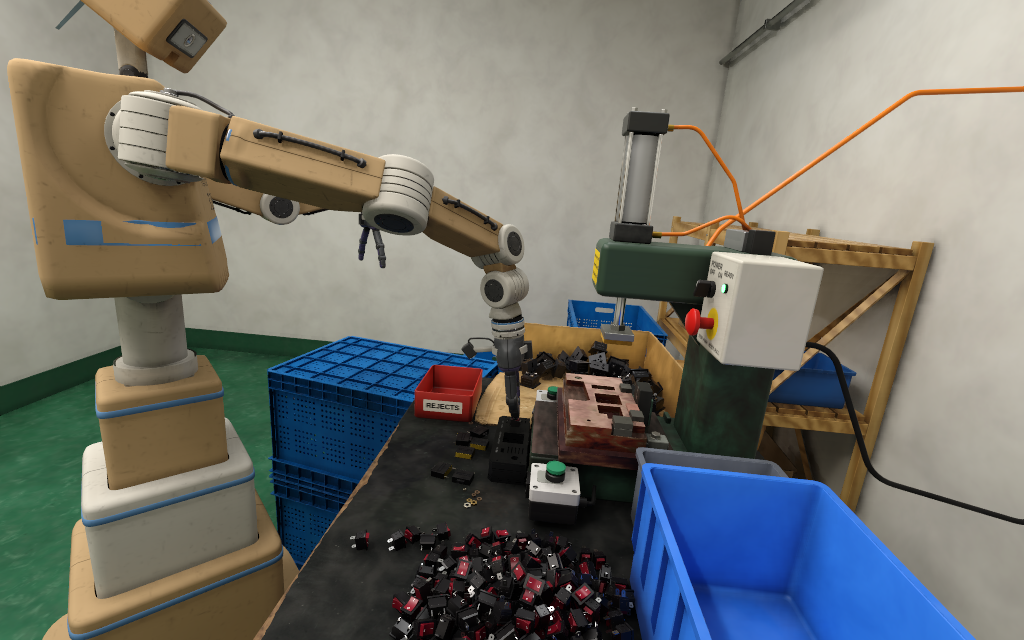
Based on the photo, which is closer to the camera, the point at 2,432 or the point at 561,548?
the point at 561,548

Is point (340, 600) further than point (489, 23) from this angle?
No

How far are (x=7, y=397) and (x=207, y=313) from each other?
113.2cm

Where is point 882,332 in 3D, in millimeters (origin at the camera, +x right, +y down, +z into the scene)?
(1016, 34, 1295)

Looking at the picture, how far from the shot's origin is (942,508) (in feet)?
3.48

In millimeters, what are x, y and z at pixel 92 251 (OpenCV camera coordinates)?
(-563, -92, 633)

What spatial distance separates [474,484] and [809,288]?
0.56m

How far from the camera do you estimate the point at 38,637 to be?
1238mm

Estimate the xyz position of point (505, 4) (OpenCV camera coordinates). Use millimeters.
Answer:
(-37, -1793, 2684)

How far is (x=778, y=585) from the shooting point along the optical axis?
1.904 ft

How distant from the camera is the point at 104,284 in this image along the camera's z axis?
65.1 cm

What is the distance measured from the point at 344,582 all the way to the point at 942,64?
169.6 cm

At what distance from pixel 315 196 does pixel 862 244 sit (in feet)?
4.30

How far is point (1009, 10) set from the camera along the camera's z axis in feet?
3.31

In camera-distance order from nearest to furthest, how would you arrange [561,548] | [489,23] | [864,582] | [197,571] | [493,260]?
[864,582], [561,548], [493,260], [197,571], [489,23]

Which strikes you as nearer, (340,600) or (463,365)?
(340,600)

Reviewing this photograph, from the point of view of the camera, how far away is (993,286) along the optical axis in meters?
0.99

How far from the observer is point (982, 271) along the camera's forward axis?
1.02 m

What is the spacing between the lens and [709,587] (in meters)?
0.59

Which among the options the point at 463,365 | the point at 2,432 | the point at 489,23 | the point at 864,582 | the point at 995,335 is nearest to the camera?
the point at 864,582

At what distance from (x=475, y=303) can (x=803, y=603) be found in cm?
268.1

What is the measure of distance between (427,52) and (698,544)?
116.72 inches

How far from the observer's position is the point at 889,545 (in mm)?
1203
